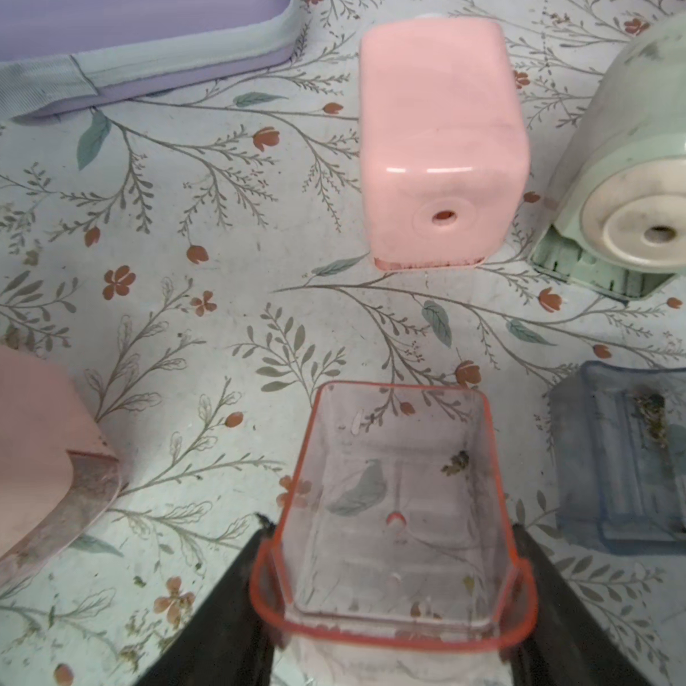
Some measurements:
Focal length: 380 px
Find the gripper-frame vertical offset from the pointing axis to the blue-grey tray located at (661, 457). down 2.6 cm
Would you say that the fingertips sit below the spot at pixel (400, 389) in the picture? yes
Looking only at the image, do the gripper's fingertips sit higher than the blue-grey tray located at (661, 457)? no
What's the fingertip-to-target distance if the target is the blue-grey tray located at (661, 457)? 13.0 cm
